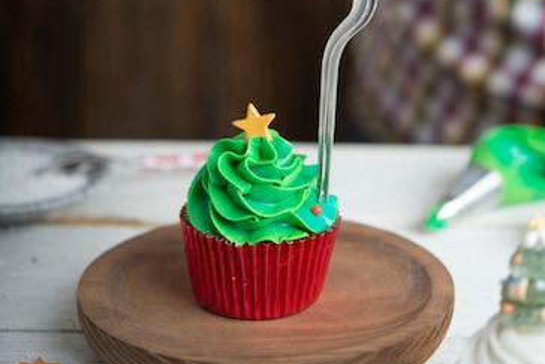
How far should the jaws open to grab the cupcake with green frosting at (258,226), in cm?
It's about 6.3 cm across.
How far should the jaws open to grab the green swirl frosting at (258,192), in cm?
It's about 6.0 cm across.
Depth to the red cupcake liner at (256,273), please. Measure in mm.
About 681 mm.
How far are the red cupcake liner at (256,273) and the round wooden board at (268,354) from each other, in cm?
~4.2 cm
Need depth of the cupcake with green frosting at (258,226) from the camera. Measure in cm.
Looks like 69.0 cm.
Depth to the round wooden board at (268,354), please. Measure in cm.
64.9 cm from the camera.
